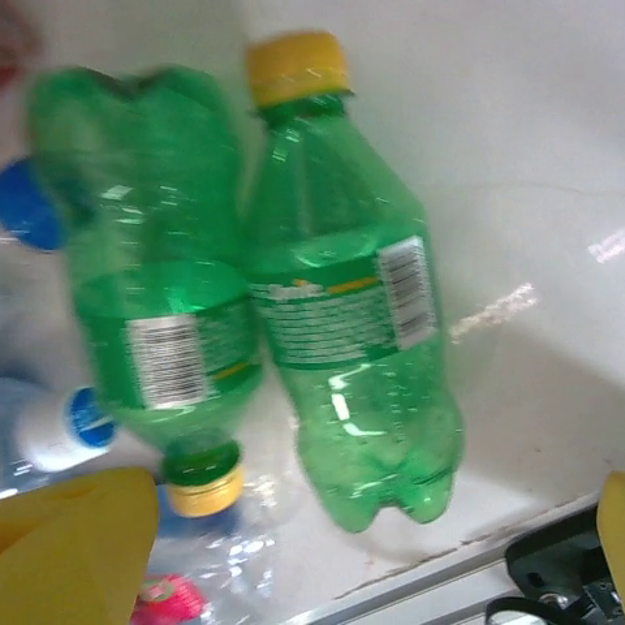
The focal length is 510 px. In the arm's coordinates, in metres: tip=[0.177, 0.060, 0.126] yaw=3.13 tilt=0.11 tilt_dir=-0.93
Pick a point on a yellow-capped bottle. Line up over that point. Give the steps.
Yellow-capped bottle: pixel (344, 313)
Spot straight below the gripper: (394, 350)
Gap right in the image ~ -0.014 m
Gap up in the image ~ 0.013 m
Image right, in the arm's axes = (cos(yaw), sin(yaw)) = (cos(3.13), sin(3.13)) = (-1.000, 0.012)
Image up, in the arm's axes = (-sin(yaw), cos(yaw)) = (-0.012, -1.000)
Move = gap right * image right + gap up * image up = -0.014 * (-1.000, 0.012) + 0.013 * (-0.012, -1.000) = (0.014, -0.013) m
Target = tip + move = (0.177, 0.060) + (0.014, -0.013) = (0.191, 0.047) m
Length of the move = sqrt(0.014**2 + (-0.013)**2) = 0.019 m
Already lined up (within 0.02 m)? 0.019 < 0.02, so yes
